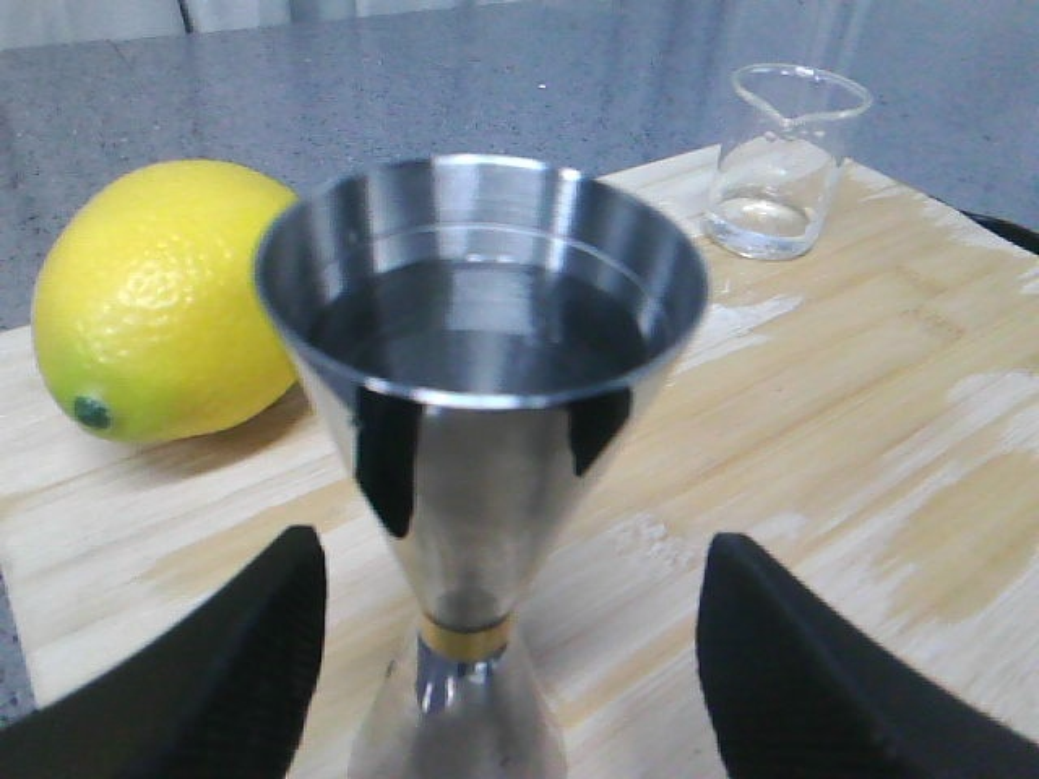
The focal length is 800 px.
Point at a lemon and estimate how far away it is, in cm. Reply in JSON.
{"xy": [156, 344], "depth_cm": 17.7}
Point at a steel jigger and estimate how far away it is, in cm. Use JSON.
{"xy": [481, 315], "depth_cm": 9.9}
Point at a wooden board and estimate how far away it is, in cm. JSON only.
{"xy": [846, 417], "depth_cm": 24.5}
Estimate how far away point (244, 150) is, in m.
0.400
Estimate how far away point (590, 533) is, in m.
0.204
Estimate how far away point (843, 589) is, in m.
0.196
